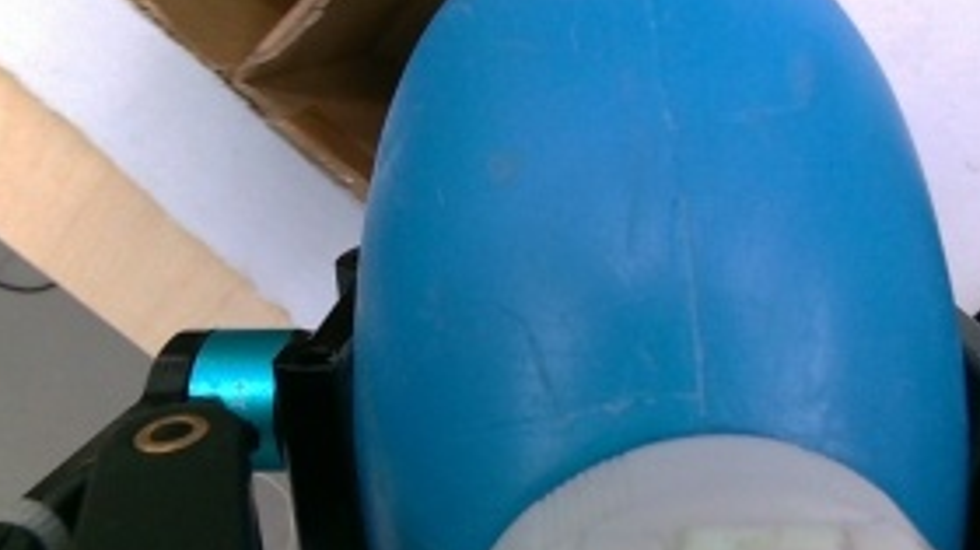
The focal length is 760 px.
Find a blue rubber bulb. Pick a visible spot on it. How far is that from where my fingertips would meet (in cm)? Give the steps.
Where the fingertips would meet: at (625, 323), depth ≈ 11.4 cm
Blue rubber bulb: at (656, 264), depth ≈ 7.0 cm
Forward = object depth - fingertip depth = 7.0 - 11.4 = -4.4 cm
Right of the fingertips ≈ -0.1 cm
Down from the fingertips ≈ -0.8 cm
Straight-line distance = √(forward² + right² + down²) = √((-4.4)² + (-0.1)² + (-0.8)²) = 4.5 cm
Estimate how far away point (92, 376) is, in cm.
116.8
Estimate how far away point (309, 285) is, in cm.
38.4
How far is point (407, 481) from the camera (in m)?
0.073
